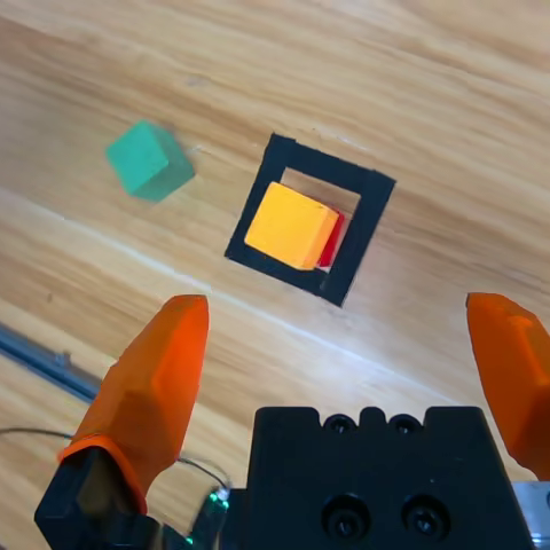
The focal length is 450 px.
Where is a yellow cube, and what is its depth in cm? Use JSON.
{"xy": [290, 226], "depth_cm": 26.3}
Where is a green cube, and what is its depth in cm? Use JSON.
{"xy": [144, 159], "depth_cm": 32.4}
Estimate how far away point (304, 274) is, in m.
0.344
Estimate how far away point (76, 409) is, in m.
0.388
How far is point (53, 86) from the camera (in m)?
0.384
